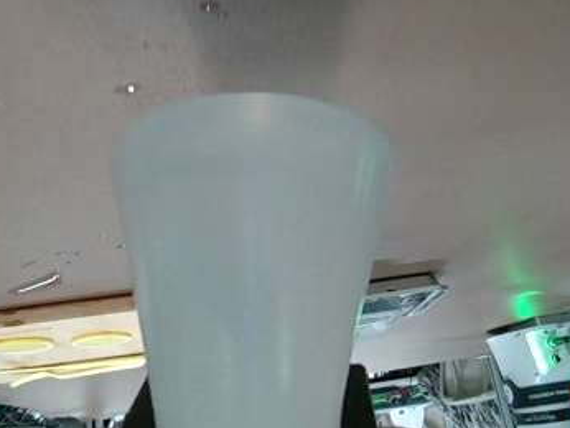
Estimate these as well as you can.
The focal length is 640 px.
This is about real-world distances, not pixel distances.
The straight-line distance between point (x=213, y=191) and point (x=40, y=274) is 39.8 cm.
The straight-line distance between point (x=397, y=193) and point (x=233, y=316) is 31.8 cm.
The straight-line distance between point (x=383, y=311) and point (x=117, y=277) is 28.5 cm.
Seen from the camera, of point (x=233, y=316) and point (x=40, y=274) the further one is point (x=40, y=274).
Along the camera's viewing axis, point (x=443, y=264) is 66.4 cm out.
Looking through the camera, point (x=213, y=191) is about 12.6 cm away.
